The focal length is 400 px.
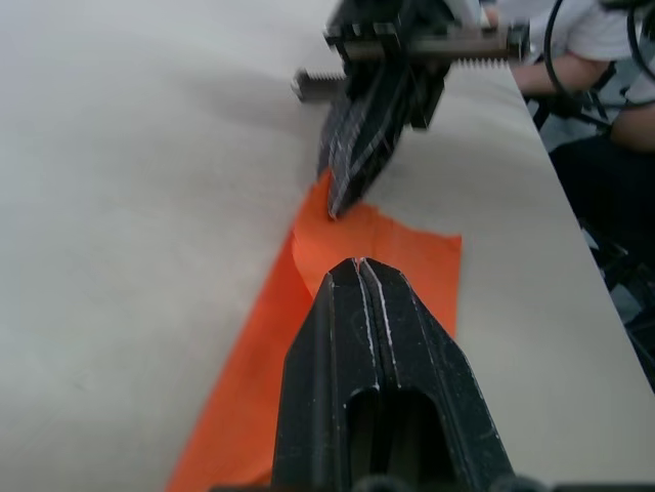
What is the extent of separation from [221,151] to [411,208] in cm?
9.4

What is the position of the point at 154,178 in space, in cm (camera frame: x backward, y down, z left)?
(-16.5, -2.7, 7.2)

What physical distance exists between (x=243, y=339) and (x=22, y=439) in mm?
59

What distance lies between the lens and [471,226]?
19.5 cm

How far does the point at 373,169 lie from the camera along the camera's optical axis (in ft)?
0.576

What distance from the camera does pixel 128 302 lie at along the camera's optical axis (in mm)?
126

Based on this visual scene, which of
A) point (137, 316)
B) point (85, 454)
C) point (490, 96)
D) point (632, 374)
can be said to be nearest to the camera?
point (85, 454)

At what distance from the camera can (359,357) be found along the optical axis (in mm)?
62

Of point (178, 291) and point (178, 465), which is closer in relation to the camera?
point (178, 465)

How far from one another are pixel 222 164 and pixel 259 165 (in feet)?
0.054

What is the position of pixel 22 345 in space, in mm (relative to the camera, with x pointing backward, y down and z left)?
(-110, 28, 85)

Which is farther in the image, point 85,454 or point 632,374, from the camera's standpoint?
point 632,374

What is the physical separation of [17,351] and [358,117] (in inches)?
5.72

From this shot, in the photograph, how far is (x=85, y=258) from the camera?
0.435 feet

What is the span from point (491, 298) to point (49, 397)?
15.5 cm

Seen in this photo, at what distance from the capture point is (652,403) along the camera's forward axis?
146 mm

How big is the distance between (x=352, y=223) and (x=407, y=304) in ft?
0.353

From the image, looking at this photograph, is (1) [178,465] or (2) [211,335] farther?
(2) [211,335]

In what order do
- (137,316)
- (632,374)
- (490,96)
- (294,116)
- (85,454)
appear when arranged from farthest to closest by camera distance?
(490,96)
(294,116)
(632,374)
(137,316)
(85,454)

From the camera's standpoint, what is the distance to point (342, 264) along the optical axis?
3.71 inches

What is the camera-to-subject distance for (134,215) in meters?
0.150

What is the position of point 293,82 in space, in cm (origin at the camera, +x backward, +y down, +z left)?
(-24.4, -9.9, 2.1)

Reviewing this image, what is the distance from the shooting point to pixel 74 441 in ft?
0.323
